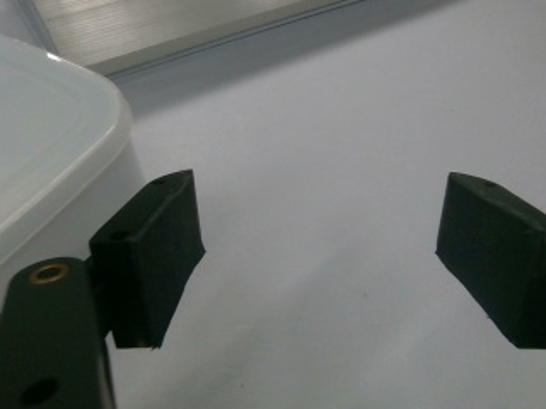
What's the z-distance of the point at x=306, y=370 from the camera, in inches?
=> Roughly 5.4 inches.
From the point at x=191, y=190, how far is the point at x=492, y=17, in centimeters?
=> The distance is about 33.8 centimeters.
